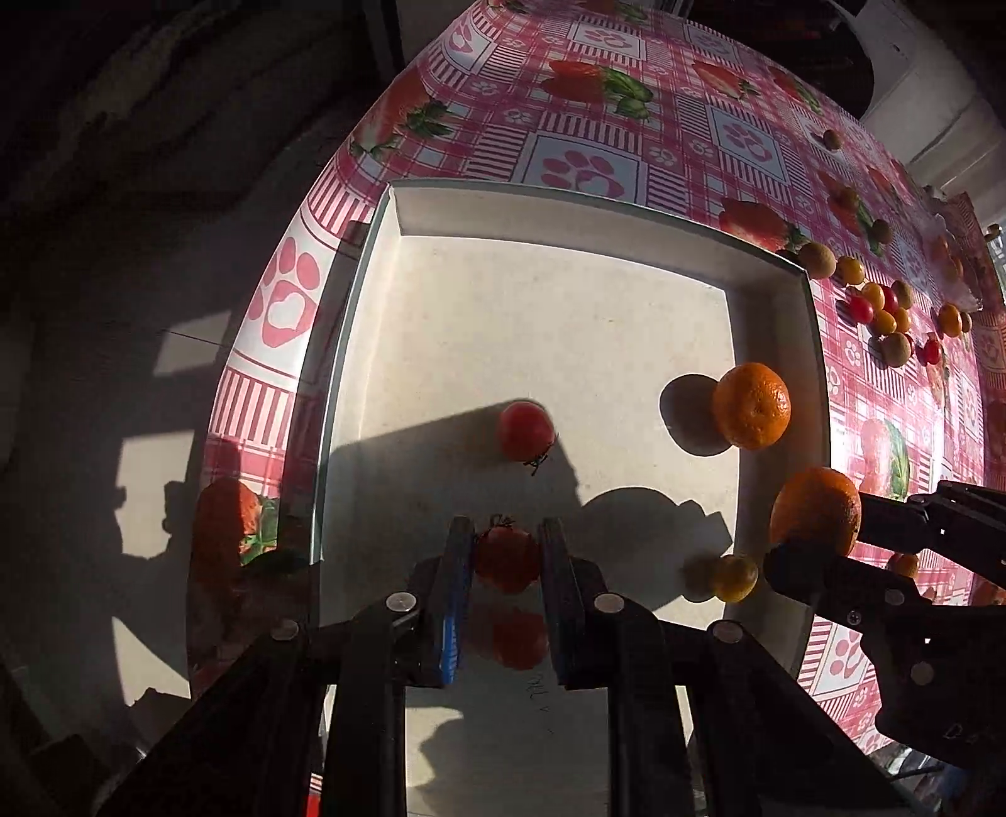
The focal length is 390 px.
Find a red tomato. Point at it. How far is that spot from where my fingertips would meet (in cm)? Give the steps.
Where the fingertips would meet: at (505, 529), depth ≈ 13.1 cm
Red tomato: at (525, 432), depth ≈ 13.9 cm
Ahead = object depth - fingertip depth = 13.9 - 13.1 = 0.8 cm
Right of the fingertips ≈ 0.7 cm
Down from the fingertips ≈ -3.3 cm
Straight-line distance = √(ahead² + right² + down²) = √(0.8² + 0.7² + (-3.3)²) = 3.5 cm
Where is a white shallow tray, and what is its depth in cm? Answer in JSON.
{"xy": [487, 296], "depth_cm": 16.7}
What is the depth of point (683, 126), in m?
0.200
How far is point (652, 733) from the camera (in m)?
0.043
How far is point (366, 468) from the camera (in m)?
0.153
